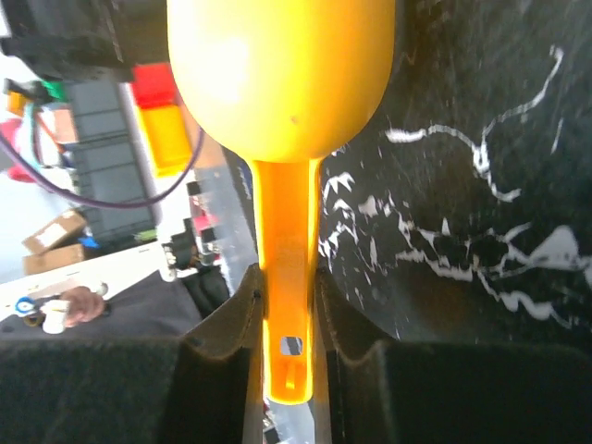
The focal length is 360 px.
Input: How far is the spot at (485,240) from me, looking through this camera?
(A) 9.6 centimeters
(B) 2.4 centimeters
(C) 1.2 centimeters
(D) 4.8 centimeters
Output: A
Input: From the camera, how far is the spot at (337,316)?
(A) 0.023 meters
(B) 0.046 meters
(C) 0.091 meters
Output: C
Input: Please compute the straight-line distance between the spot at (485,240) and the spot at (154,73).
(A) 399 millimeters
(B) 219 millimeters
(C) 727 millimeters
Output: C
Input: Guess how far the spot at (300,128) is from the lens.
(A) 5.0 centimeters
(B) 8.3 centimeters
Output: B
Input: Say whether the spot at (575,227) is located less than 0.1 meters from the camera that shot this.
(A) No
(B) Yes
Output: B
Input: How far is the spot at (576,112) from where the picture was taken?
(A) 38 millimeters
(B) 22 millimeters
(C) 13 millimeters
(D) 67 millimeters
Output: D
